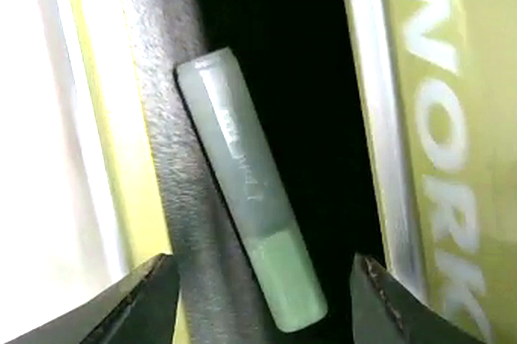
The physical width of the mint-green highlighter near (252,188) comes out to 2.3 centimetres.
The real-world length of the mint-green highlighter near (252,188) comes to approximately 11.6 centimetres.
